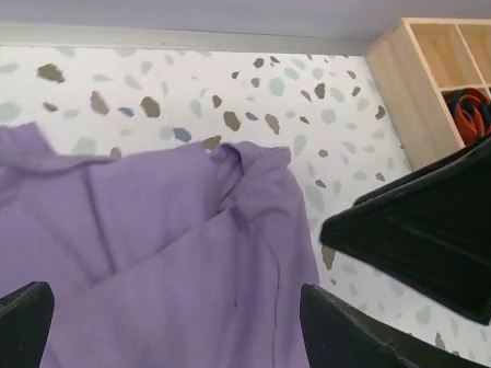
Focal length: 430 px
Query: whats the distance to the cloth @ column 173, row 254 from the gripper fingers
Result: 13.2 centimeters
